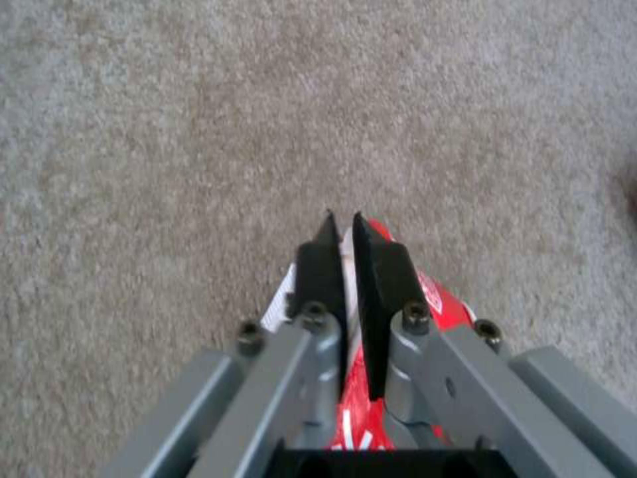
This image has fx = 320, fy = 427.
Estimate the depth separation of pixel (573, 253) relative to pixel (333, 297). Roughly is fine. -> 5 inches
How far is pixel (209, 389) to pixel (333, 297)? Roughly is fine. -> 2 inches
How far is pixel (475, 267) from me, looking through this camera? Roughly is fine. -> 8 inches
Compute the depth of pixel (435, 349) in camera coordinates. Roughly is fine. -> 3 inches
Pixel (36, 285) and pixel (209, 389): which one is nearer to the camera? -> Pixel (209, 389)
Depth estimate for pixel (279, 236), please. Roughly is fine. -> 7 inches
